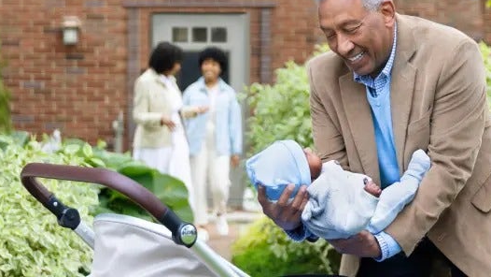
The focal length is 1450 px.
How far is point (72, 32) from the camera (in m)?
15.555
